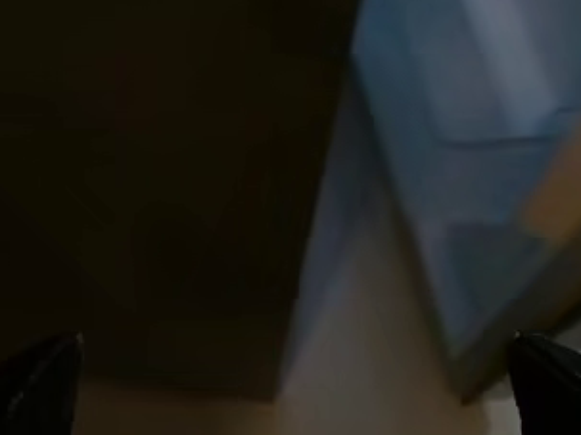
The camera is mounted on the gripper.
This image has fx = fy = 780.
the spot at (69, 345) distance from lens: 11.1 cm.
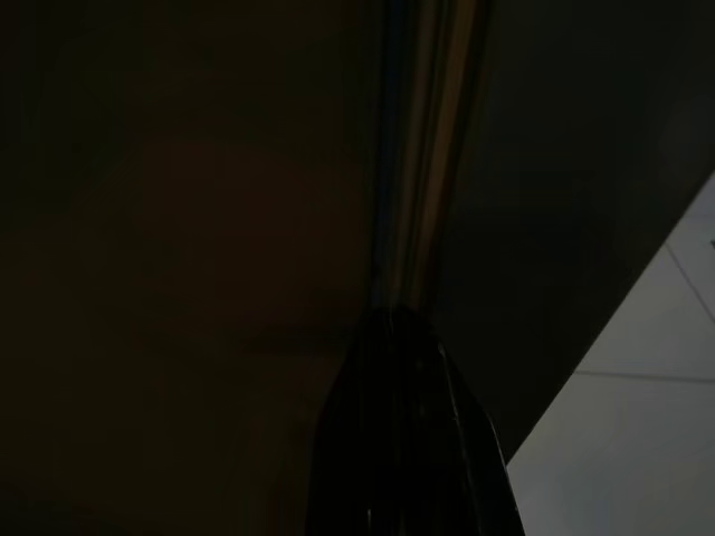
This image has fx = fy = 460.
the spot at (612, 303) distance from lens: 10.0 cm.
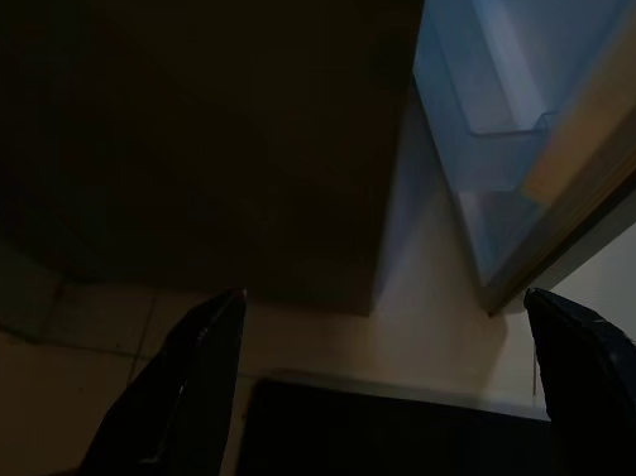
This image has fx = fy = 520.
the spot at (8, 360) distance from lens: 79.1 cm.
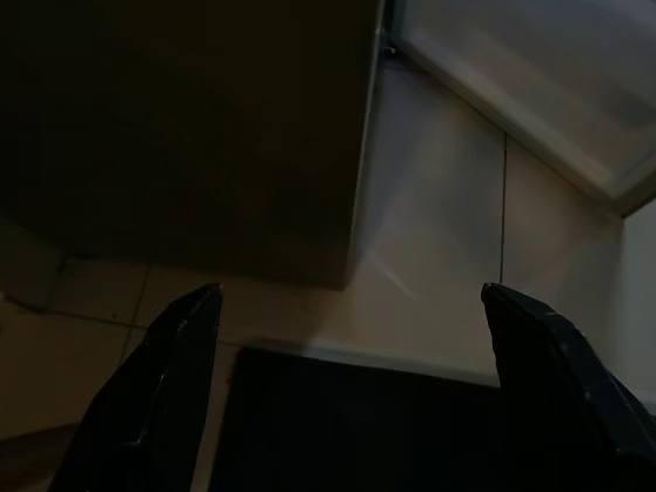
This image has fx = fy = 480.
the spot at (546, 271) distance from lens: 82.3 cm.
